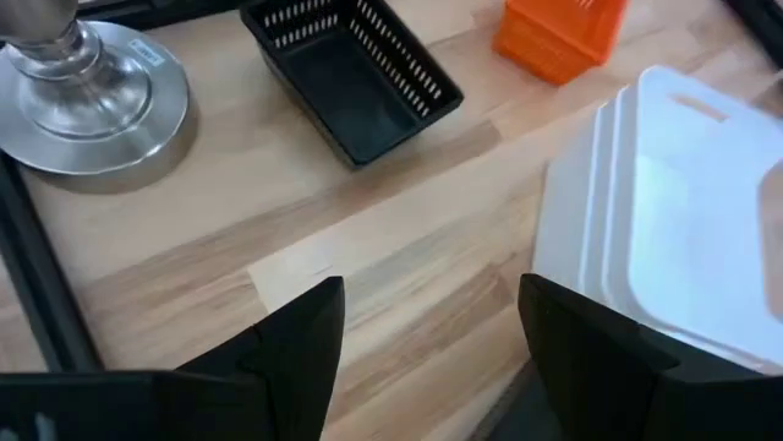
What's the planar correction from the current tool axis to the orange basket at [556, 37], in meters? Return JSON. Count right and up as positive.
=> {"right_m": 0.146, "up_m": 0.096}
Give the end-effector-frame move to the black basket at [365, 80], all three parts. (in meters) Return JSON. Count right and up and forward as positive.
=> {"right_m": -0.040, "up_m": 0.056, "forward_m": 0.301}
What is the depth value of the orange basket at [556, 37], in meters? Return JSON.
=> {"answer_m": 0.386}
